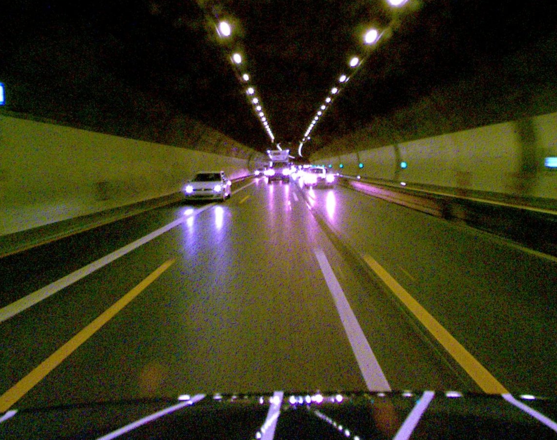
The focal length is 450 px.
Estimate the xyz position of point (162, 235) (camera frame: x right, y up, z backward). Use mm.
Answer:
(-2966, -353, -11539)

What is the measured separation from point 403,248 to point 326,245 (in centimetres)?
153

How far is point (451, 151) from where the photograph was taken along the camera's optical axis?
996 inches

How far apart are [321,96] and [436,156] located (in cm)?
1490

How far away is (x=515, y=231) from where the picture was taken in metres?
8.24

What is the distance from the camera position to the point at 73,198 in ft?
49.4

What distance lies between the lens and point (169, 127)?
24.8 meters

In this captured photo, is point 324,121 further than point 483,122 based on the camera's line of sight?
Yes

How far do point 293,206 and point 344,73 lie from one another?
14.0 meters

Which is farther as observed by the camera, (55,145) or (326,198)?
(326,198)

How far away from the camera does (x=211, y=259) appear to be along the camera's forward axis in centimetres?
828

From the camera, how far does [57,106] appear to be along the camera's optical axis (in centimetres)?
1288

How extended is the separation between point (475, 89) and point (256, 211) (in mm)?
11012

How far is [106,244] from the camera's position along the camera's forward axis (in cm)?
1035

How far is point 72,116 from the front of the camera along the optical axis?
14.1m

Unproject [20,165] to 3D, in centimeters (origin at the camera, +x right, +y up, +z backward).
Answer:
(-701, 152, -1204)

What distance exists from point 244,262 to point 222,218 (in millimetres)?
7053

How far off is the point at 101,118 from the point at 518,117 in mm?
16063

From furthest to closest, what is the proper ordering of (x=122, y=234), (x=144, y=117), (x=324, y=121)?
(x=324, y=121), (x=144, y=117), (x=122, y=234)

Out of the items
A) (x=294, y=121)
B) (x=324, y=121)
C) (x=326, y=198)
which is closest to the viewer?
(x=326, y=198)

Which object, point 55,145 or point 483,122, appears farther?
point 483,122

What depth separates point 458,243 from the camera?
30.0 ft

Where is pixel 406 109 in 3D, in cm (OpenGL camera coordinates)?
(844, 731, -2872)
